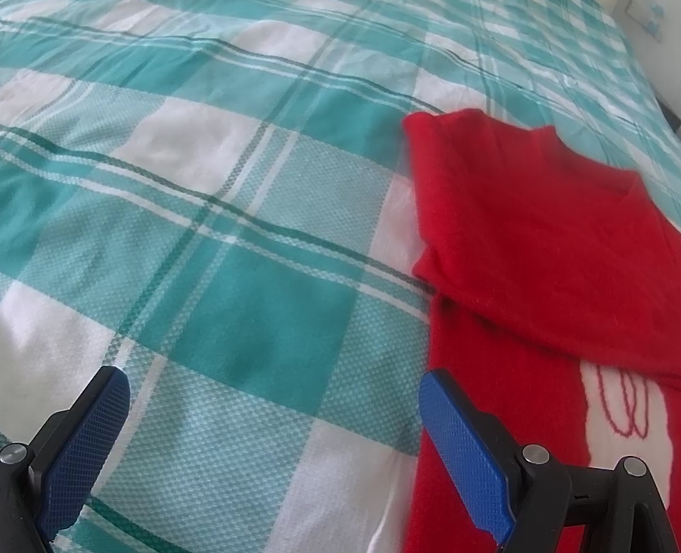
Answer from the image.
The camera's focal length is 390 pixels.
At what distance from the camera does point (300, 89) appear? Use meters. roughly 0.292 meters
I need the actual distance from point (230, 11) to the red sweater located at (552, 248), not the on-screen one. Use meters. roughly 0.400 meters
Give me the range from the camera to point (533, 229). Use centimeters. roughly 27.3 centimeters
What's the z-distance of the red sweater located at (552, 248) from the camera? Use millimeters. roughly 268 millimeters
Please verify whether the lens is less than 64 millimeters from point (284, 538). no
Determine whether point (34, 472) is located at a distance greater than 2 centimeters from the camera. yes
